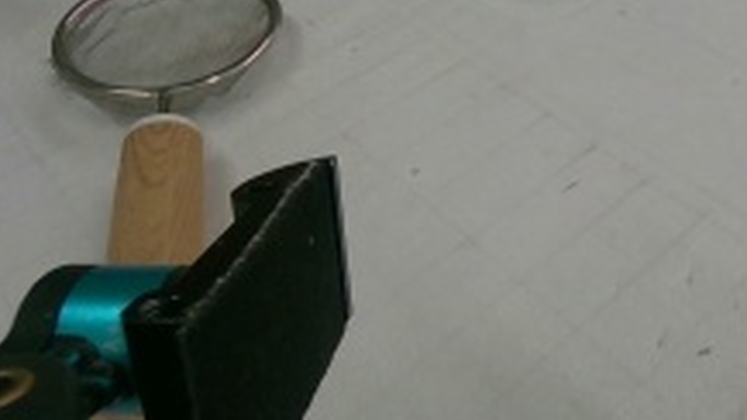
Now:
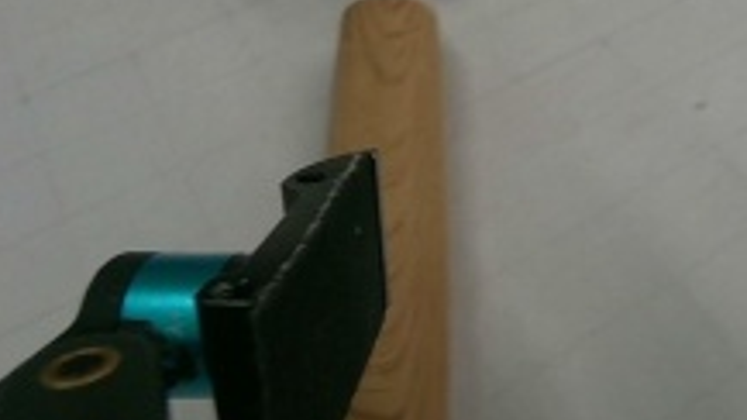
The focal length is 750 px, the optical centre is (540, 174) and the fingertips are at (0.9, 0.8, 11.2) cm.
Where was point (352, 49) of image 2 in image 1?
[127, 167]
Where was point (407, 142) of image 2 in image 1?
[166, 226]
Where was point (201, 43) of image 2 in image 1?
[14, 184]
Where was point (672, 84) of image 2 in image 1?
[396, 158]
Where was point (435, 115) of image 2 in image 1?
[200, 208]
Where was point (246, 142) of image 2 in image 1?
[52, 255]
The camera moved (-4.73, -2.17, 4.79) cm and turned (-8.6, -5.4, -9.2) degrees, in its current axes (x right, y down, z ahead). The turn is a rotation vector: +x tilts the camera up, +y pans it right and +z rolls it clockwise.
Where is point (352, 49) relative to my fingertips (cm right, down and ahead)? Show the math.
Same point in image 1: (127, 167)
Lens distortion: small
Without the rotation = (127, 167) rotated by (8.6, 5.4, 9.2) degrees = (223, -2)
Disparity in x = 223 - 352 = -129 px
Pixels from centre = 223 - 540 = -317 px
Depth = (focal length · move right - pixels from centre · move ahead) / disparity = (750 · (-4.73) - (-317) · 4.79) / (-129) = (-3547.5 - (-1518.43)) / (-129) = -2029.07 / (-129) = 15.7 cm
Right of the camera = (x - centre x) · depth / focal length = (352 - 540) · 15.7 / 750 = -3.9 cm
Down from the camera = (y - centre y) · depth / focal length = (49 - 174) · 15.7 / 750 = -2.6 cm
Offset = (right, down, depth) - fingertips = (-3.9, -2.6, 15.7) - (0.9, 0.8, 11.2) = (-4.8, -3.4, 4.5) cm
Would closing now pinch that exact spot? no
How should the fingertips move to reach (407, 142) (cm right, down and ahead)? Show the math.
Same point in image 1: (166, 226)
Lens distortion: small
Without the rotation = (166, 226) rotated by (8.6, 5.4, 9.2) degrees = (254, 61)
Disparity in x = 254 - 407 = -153 px
Pixels from centre = 254 - 540 = -286 px
Depth = (focal length · move right - pixels from centre · move ahead) / disparity = (750 · (-4.73) - (-286) · 4.79) / (-153) = (-3547.5 - (-1369.94)) / (-153) = -2177.56 / (-153) = 14.2 cm
Right of the camera = (x - centre x) · depth / focal length = (407 - 540) · 14.2 / 750 = -2.5 cm
Down from the camera = (y - centre y) · depth / focal length = (142 - 174) · 14.2 / 750 = -0.6 cm
Offset = (right, down, depth) - fingertips = (-2.5, -0.6, 14.2) - (0.9, 0.8, 11.2) = (-3.4, -1.4, 3.0) cm
Would closing now pinch that exact spot? no
